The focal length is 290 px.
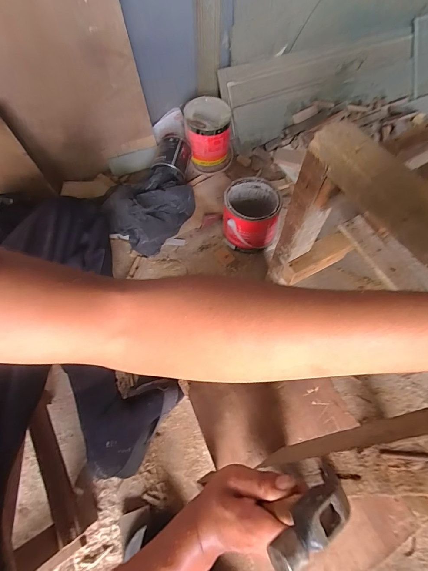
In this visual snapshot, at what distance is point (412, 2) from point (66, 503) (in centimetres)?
185.3

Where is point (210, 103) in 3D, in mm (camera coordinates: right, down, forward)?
(-8, -579, 862)

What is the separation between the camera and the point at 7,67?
0.642 meters

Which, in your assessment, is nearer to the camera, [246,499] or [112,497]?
[246,499]

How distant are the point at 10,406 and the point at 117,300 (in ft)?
1.040

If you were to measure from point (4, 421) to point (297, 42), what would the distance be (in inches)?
50.17

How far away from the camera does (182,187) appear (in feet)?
2.688

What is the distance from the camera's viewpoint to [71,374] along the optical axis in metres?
0.533

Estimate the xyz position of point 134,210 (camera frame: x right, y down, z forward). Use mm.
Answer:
(-201, -198, 743)

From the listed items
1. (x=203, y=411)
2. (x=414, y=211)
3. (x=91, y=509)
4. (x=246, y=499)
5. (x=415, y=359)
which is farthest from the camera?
(x=91, y=509)

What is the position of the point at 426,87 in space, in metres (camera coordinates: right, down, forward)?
(0.917, -0.859, 1.130)

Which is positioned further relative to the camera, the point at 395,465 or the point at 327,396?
the point at 327,396

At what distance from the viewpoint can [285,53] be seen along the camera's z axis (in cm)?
91.8

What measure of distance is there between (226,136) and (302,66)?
418 mm

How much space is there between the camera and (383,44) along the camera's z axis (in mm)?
1020

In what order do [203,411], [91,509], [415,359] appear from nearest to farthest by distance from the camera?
1. [415,359]
2. [203,411]
3. [91,509]

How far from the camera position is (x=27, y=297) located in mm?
192

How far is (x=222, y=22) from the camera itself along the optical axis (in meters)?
0.871

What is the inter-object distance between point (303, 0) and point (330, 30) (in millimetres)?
165

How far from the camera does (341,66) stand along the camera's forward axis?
1.010 m

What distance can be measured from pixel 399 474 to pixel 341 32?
1338mm

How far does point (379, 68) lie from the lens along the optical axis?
1044 millimetres

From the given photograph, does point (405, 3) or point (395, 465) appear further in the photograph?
point (405, 3)
